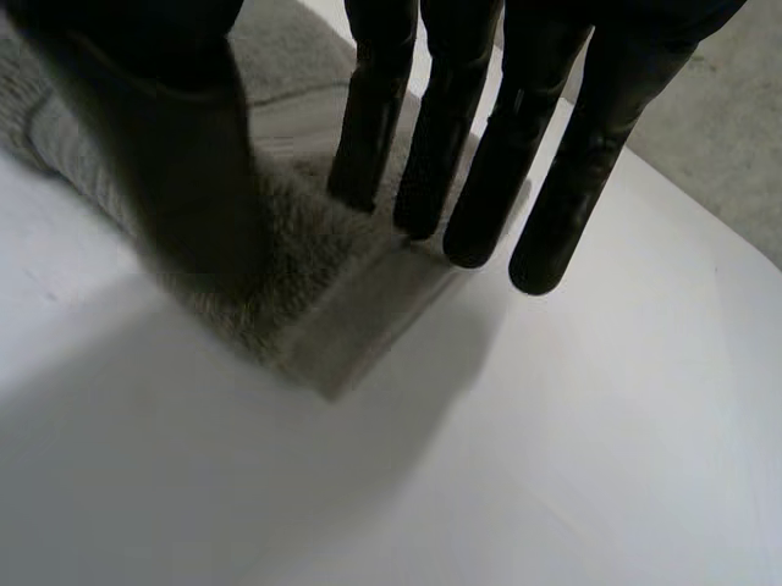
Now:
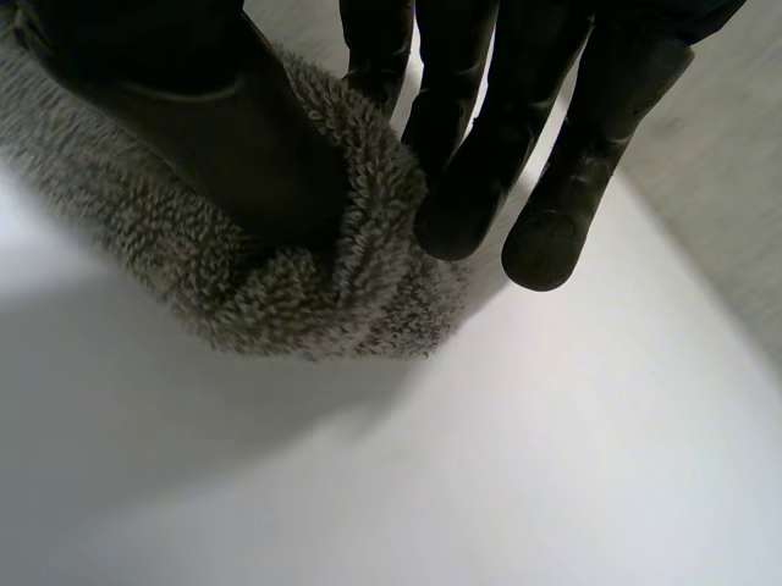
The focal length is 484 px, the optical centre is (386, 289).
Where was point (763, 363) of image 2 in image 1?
[675, 190]
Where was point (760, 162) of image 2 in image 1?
out of view
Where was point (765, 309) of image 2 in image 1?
[664, 138]
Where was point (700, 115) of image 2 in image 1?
out of view
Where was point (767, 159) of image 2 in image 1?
out of view
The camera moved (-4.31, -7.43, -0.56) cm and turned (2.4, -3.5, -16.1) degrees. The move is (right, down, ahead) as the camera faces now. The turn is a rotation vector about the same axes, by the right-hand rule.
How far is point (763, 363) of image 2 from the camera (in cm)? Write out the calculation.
In image 1: (675, 190)
Lens distortion: small
With the camera's turn undone = (675, 190) rotated by (-2.4, 3.5, 16.1) degrees = (729, 298)
Parallax in y = 298 - 363 = -65 px
Pixels from centre = 298 - 289 = 9 px
Depth = (focal length * move down - pixels from centre * move ahead) / parallax = (484 * (-7.43) - 9 * (-0.56)) / (-65) = (-3596.12 - (-5.04)) / (-65) = -3591.08 / (-65) = 55.2 cm
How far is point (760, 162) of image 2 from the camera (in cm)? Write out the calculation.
In image 1: out of view, so can't triangulate
Depth by eye: about 50.9 cm
